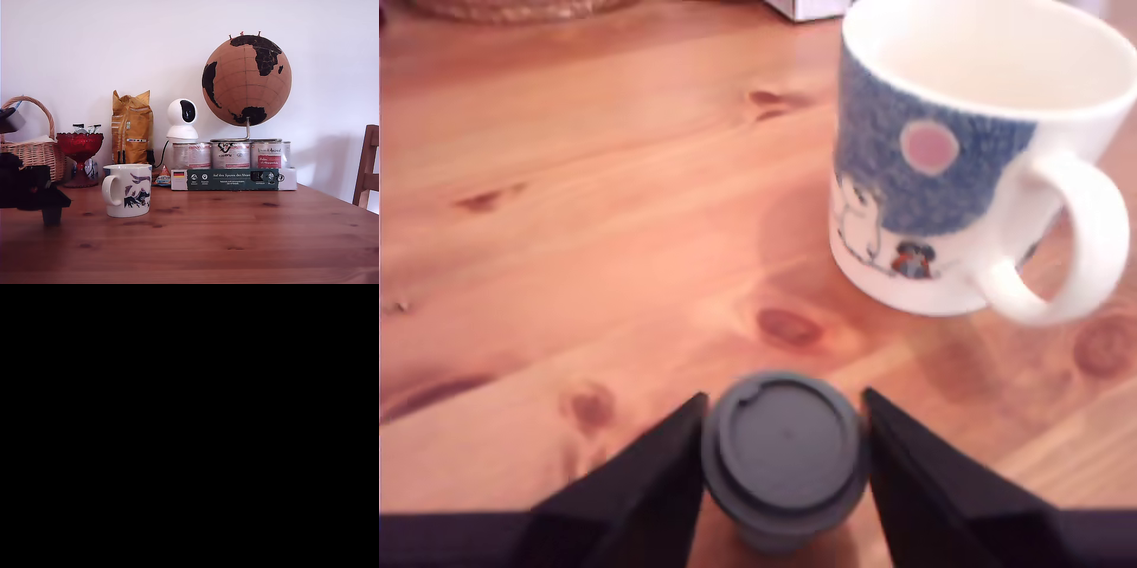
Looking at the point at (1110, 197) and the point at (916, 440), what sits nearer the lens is the point at (916, 440).
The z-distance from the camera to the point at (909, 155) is 13.9 cm.
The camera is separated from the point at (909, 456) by 9.7 cm.
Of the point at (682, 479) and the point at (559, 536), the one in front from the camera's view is the point at (559, 536).
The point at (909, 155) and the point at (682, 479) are 9.6 cm apart.
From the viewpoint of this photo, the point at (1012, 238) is 15.1 cm away.
